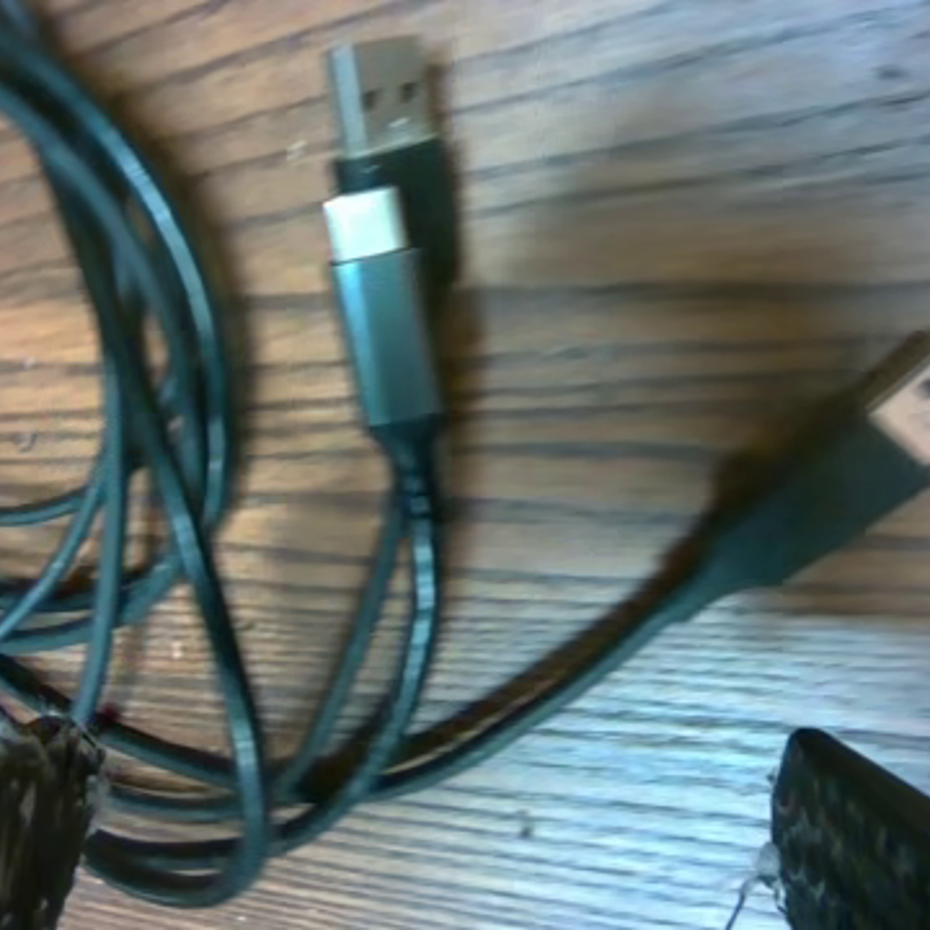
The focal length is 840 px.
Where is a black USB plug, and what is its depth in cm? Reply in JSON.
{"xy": [391, 151], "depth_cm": 10.6}
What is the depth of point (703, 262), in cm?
10.6
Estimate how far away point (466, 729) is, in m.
0.135
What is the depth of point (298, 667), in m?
0.142
